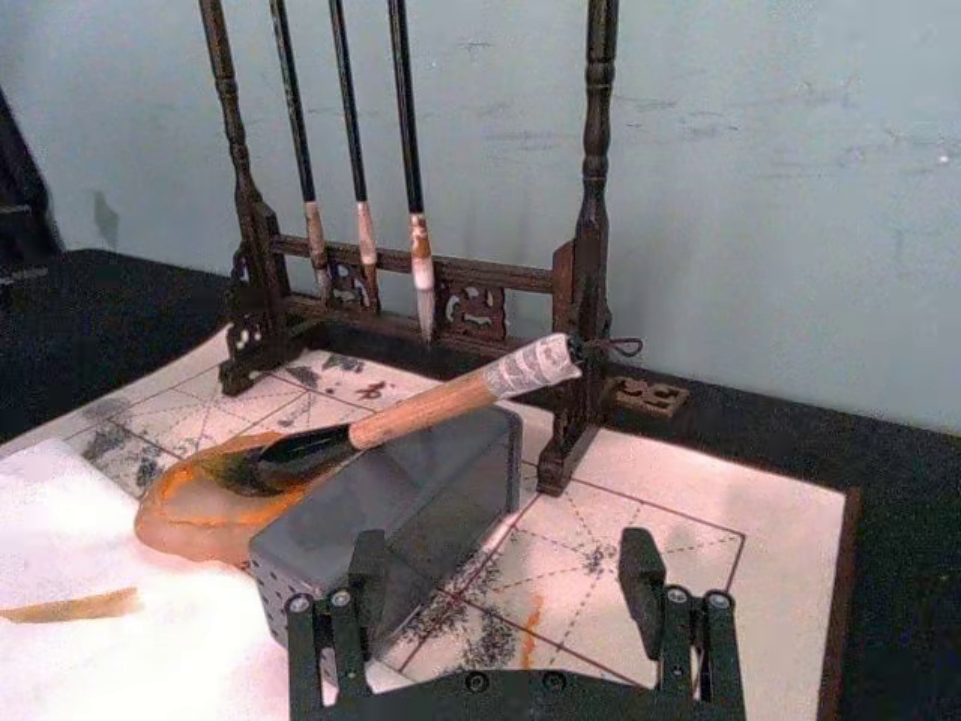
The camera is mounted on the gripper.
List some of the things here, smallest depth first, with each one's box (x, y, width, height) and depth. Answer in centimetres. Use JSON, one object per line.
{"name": "gray box", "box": [249, 407, 272, 239], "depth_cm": 24.0}
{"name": "white paper", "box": [0, 440, 288, 281], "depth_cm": 24.5}
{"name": "calligraphy practice mat", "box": [0, 332, 844, 387], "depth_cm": 26.3}
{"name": "wooden handle brush", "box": [135, 333, 449, 232], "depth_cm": 28.5}
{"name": "wooden handle brush", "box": [387, 0, 48, 342], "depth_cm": 34.2}
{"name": "wooden handle brush", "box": [329, 0, 51, 308], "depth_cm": 35.6}
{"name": "dark wooden brush rack", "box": [200, 0, 417, 494], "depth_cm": 44.3}

